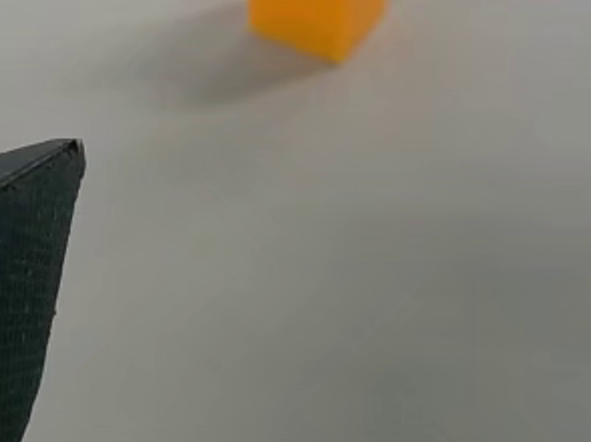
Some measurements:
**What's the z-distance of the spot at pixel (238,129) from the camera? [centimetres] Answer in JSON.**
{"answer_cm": 20.5}

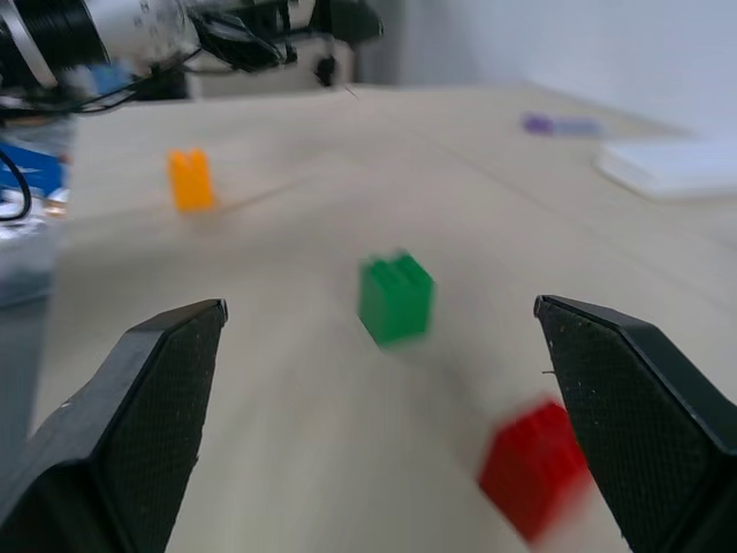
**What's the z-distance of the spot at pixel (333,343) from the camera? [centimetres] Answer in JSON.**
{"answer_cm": 25.3}

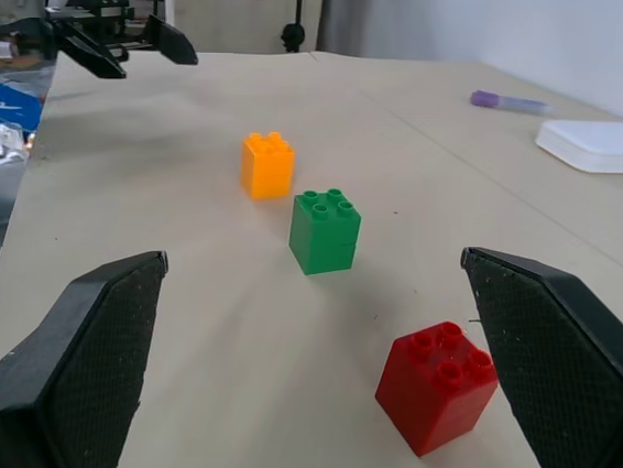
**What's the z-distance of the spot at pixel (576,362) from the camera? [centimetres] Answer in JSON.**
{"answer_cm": 6.7}

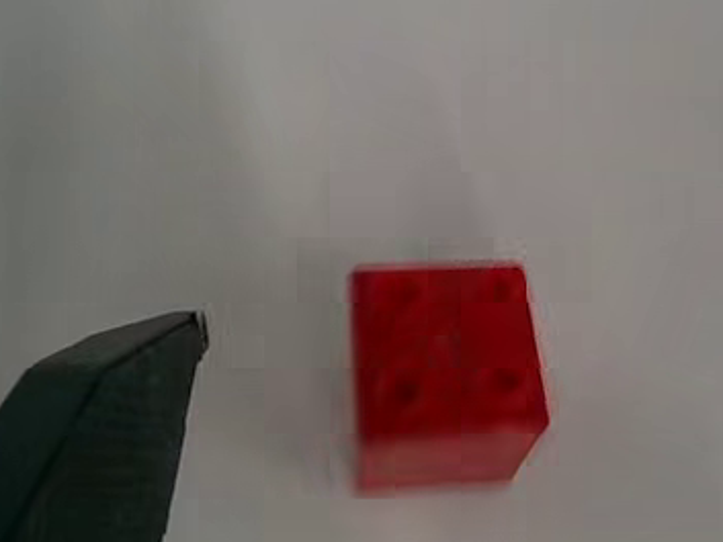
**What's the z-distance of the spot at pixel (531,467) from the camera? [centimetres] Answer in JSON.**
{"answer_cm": 14.6}

